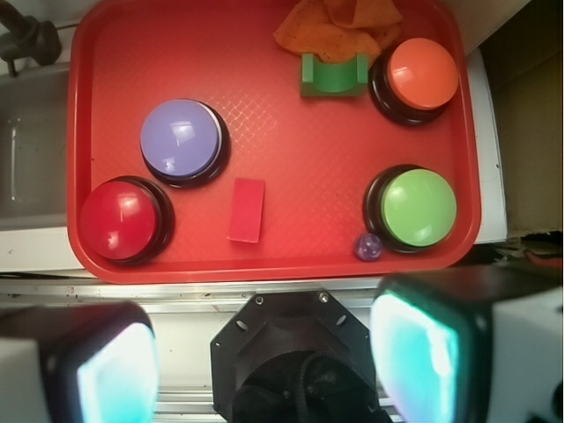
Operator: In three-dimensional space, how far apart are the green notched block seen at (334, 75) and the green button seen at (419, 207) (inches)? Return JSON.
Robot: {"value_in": 5.9}
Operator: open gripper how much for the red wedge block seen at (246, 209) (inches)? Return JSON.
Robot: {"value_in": 1.1}
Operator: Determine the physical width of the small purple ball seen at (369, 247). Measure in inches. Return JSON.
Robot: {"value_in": 1.0}
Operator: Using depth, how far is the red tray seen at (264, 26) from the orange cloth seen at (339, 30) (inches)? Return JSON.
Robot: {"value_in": 3.1}
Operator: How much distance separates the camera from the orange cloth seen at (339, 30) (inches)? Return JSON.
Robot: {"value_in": 10.9}
